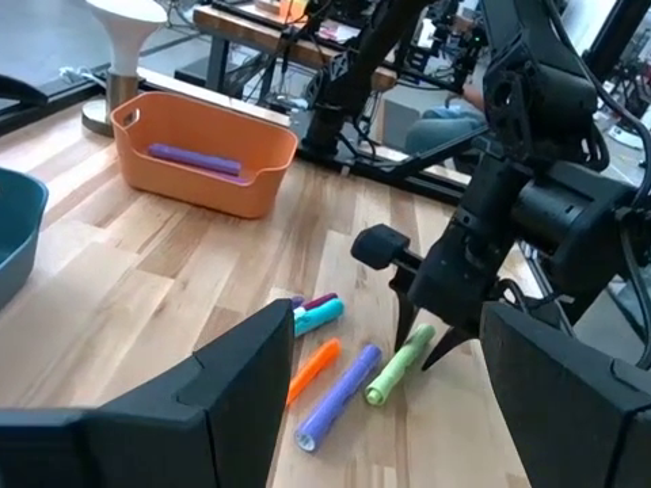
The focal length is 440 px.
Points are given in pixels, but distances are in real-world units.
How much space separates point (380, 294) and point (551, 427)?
42.7cm

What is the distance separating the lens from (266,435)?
0.083 meters

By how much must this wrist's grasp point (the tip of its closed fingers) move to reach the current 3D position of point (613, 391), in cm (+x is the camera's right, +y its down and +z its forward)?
(2.5, 0.2, -4.7)

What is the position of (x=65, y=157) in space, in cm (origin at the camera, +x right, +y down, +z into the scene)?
(-31.6, -10.5, 55.6)

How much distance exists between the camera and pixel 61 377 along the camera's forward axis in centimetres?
31.9

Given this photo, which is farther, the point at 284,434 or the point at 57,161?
the point at 57,161

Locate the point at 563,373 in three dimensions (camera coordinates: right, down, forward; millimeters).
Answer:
(40, 22, 71)

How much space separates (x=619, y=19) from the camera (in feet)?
1.946

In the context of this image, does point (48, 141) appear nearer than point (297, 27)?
Yes

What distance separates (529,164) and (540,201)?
0.032 m

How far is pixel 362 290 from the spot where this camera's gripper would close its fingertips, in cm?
39.2

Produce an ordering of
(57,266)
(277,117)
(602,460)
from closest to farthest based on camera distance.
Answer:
(602,460), (57,266), (277,117)

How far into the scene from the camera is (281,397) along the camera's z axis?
0.306 ft

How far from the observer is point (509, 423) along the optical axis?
0.293ft

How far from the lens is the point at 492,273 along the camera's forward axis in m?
0.348

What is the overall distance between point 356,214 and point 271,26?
1.413m

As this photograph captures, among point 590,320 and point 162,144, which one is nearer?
point 162,144

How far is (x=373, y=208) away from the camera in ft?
2.239

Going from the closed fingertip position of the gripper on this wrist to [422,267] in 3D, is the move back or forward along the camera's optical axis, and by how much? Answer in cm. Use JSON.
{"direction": "forward", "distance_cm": 24.6}

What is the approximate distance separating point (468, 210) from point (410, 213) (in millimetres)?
351

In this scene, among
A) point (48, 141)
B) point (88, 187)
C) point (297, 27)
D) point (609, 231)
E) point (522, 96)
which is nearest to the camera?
point (609, 231)

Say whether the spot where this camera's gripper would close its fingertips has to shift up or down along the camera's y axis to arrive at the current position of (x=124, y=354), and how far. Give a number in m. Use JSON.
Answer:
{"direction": "down", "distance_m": 0.065}

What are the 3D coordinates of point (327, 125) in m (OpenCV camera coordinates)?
(0.005, -0.195, 0.725)

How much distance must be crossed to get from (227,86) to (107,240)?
5.876 ft

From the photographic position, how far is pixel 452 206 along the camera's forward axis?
2.556 feet

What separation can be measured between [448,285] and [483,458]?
0.149m

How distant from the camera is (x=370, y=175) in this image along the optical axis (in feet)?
2.510
